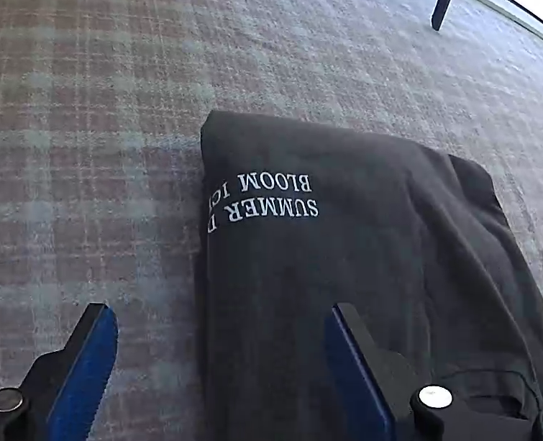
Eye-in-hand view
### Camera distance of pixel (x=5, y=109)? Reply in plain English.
Looks like 19.3 cm.

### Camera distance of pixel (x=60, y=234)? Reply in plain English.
Looks like 18.4 cm.

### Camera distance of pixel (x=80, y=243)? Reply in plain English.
Looks like 18.8 cm.

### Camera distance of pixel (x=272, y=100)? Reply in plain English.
Looks like 28.9 cm.

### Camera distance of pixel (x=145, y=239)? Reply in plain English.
Looks like 20.5 cm.

